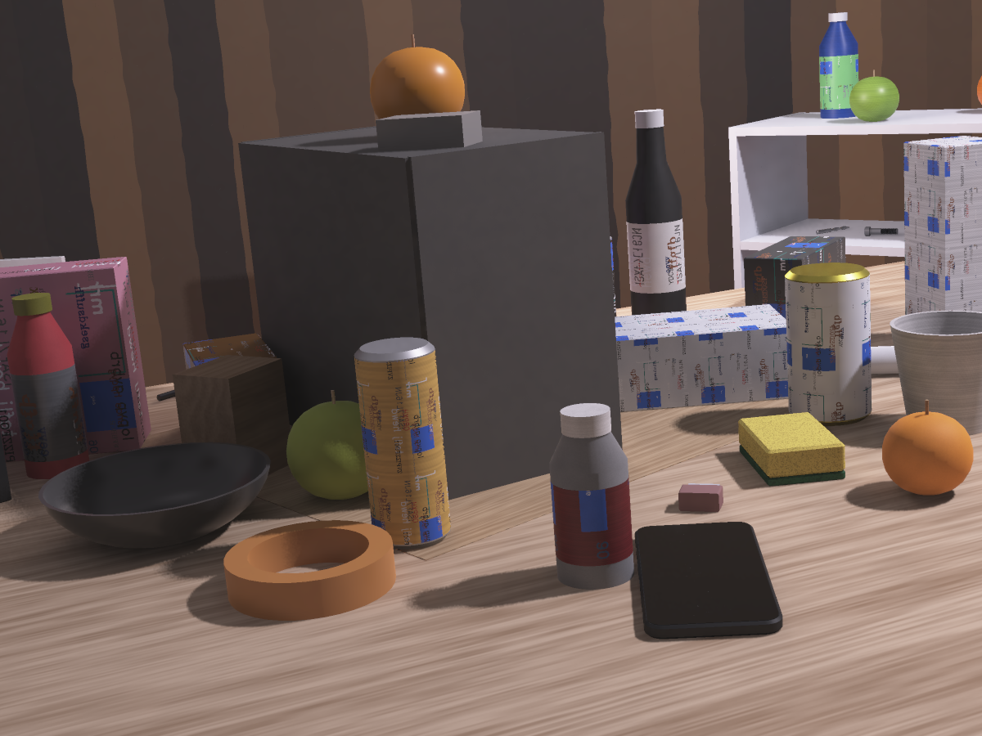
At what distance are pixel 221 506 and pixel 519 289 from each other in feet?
0.86

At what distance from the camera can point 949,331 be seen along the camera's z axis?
112.0 cm

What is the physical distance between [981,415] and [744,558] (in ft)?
1.06

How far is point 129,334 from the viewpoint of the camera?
1212 mm

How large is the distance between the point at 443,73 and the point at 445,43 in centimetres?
282.8

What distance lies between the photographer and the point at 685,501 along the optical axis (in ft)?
3.14

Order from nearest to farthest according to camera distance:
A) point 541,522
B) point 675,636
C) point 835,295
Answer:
1. point 675,636
2. point 541,522
3. point 835,295

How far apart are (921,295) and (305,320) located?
1.923 feet

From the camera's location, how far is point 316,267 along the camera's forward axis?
1.13 meters

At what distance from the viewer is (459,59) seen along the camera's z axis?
12.686 ft

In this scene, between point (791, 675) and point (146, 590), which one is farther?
point (146, 590)

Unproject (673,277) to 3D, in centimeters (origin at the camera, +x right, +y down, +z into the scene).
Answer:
(19.5, -9.7, 149.9)

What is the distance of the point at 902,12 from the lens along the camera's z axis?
13.005 feet

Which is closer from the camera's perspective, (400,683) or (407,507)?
(400,683)

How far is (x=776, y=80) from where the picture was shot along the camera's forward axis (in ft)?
13.03

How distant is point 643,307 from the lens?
1.51 m

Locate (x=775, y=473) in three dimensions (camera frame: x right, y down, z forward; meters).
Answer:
(0.201, 0.074, 0.992)
